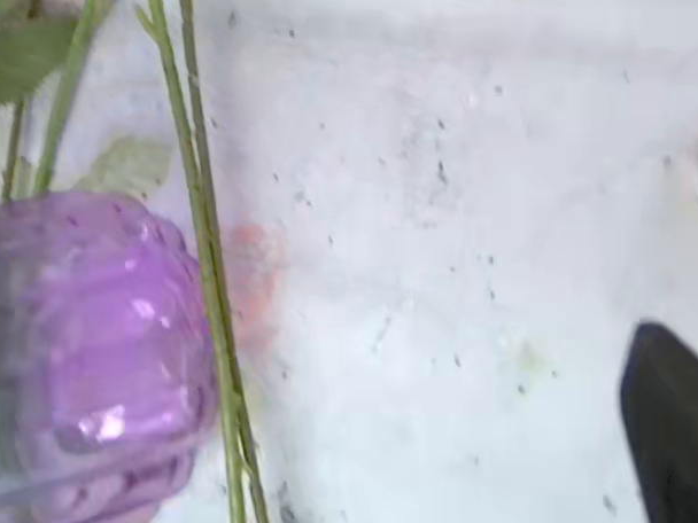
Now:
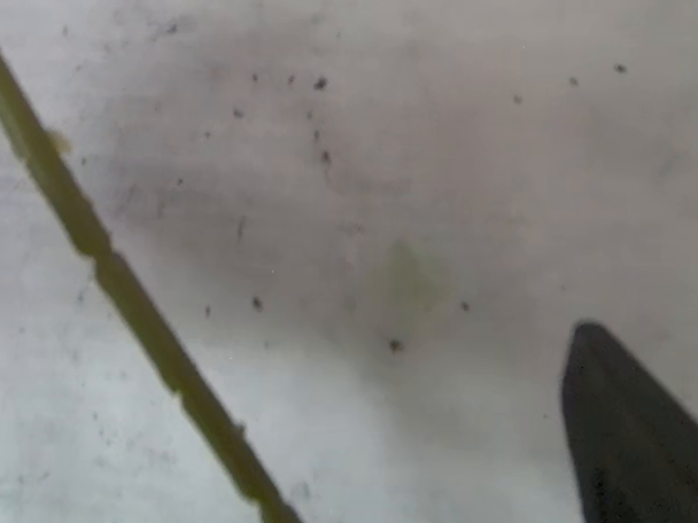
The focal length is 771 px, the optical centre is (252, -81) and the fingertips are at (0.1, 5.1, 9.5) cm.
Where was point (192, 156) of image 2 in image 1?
[431, 287]
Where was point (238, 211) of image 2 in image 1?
[451, 315]
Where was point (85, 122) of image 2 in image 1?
[381, 264]
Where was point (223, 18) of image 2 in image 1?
[448, 225]
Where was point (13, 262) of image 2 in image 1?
[340, 326]
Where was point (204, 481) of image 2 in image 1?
[427, 451]
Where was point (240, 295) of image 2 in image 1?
[449, 356]
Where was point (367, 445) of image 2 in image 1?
[507, 440]
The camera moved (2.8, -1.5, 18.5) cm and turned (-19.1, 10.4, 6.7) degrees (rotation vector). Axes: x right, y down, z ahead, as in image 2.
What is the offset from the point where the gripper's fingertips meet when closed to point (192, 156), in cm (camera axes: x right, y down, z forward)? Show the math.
Same point in image 1: (431, 287)
Lens distortion: small, but non-square pixels can throw off triangulation
Estimated depth ≈ 12.1 cm
Right of the camera ≈ -0.9 cm
Down from the camera ≈ 3.5 cm
From the fingertips = (right, down, depth) − fingertips = (-0.9, 3.5, 12.1) − (0.1, 5.1, 9.5) = (-1.0, -1.6, 2.6) cm
Between the fingers? no
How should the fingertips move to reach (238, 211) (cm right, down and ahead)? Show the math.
Same point in image 1: (451, 315)
Lens distortion: small, but non-square pixels can throw off triangulation
Estimated depth ≈ 12.0 cm
Right of the camera ≈ -0.2 cm
Down from the camera ≈ 4.2 cm
From the fingertips = (right, down, depth) − fingertips = (-0.2, 4.2, 12.0) − (0.1, 5.1, 9.5) = (-0.3, -0.9, 2.5) cm
Between the fingers? no
